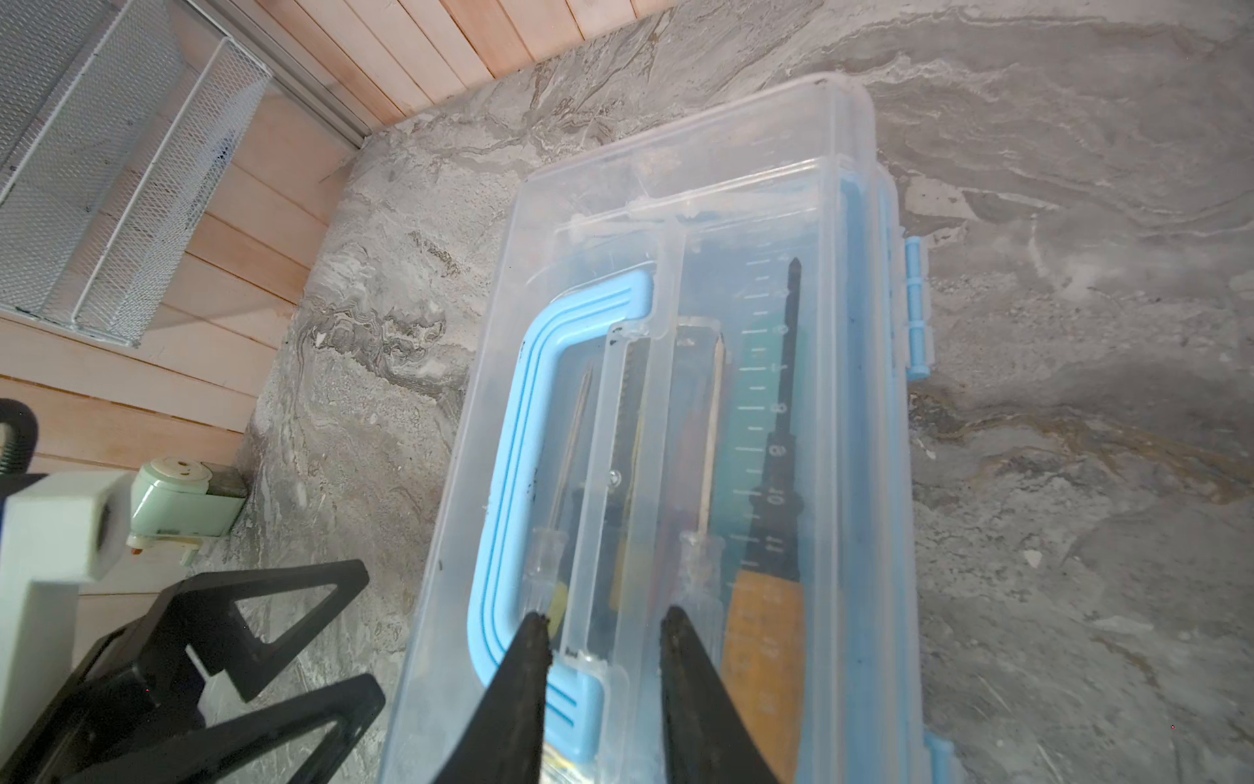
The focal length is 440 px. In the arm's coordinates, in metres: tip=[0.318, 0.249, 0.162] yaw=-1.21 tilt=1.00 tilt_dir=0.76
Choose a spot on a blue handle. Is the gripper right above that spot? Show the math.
Blue handle: pixel (577, 317)
Where the gripper would land: (751, 610)
Offset right in the image ≈ -0.017 m
Offset up in the image ≈ 0.091 m
Image right, in the arm's axes = (cos(yaw), sin(yaw)) = (cos(-1.21), sin(-1.21)) = (0.353, -0.936)
Image up, in the arm's axes = (-sin(yaw), cos(yaw)) = (0.936, 0.353)
Move = offset right × image right + offset up × image up = -0.017 × (0.353, -0.936) + 0.091 × (0.936, 0.353) = (0.079, 0.048) m
Target = tip + move = (0.318, 0.249) + (0.079, 0.048) = (0.397, 0.297) m
Distance to move = √(0.079² + 0.048²) = 0.092 m
Lined up (within 0.02 m)? 0.092 ≥ 0.02, so no
